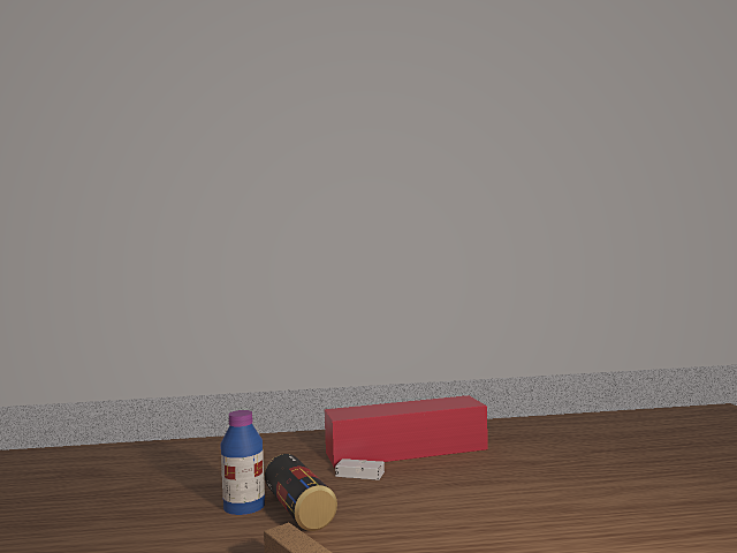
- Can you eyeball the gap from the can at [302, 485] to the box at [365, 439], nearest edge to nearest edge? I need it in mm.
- ~83 mm
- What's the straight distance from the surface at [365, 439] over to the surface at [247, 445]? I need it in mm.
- ~220 mm
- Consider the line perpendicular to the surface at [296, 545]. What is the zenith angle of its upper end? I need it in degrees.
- ~1 deg
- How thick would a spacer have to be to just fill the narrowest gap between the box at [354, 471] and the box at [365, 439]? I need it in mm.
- ~9 mm
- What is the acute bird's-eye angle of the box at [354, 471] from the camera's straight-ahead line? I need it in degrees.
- ~74 deg
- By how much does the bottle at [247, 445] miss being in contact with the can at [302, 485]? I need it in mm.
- ~6 mm
